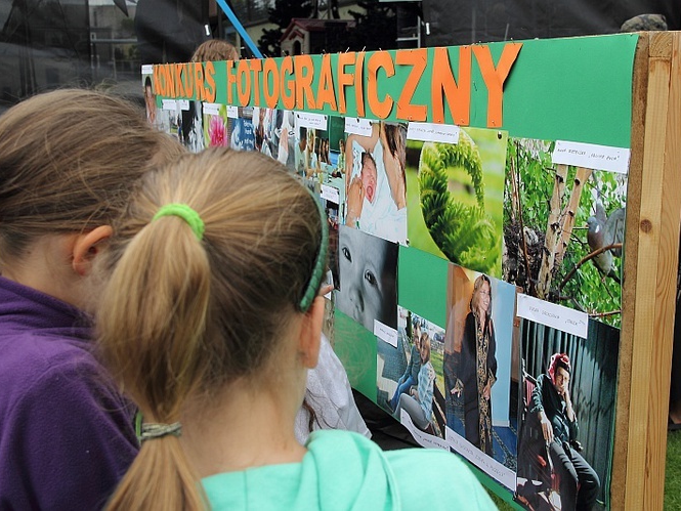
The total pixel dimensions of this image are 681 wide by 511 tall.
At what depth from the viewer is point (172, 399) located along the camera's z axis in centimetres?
79

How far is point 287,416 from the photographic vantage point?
866 millimetres

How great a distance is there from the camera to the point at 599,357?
1544 mm

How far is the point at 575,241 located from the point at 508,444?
0.58 metres

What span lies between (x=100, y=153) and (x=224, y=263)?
0.51 metres

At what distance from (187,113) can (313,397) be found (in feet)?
9.45

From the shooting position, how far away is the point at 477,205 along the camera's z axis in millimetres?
1888

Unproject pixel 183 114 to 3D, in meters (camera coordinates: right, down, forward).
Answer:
(-0.92, -0.83, 4.38)

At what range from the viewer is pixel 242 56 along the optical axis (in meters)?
6.95

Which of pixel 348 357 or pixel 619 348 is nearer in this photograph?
pixel 619 348

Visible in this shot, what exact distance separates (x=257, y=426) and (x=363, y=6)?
703cm

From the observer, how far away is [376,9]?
709 centimetres

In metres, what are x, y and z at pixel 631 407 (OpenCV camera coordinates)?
(0.59, 0.31, 1.49)

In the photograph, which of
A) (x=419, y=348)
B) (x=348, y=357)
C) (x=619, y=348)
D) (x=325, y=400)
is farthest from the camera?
(x=348, y=357)

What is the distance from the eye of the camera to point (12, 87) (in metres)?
5.16

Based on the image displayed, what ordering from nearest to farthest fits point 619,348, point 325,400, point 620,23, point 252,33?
1. point 619,348
2. point 325,400
3. point 620,23
4. point 252,33

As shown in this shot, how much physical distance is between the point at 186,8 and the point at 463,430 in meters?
4.57

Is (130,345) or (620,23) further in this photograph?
(620,23)

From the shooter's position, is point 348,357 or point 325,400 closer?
point 325,400

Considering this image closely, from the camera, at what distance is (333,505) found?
2.46 feet

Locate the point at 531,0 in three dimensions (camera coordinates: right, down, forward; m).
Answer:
(1.24, -1.65, 4.79)

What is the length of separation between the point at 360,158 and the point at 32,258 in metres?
1.44

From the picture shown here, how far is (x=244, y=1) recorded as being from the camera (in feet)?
26.0
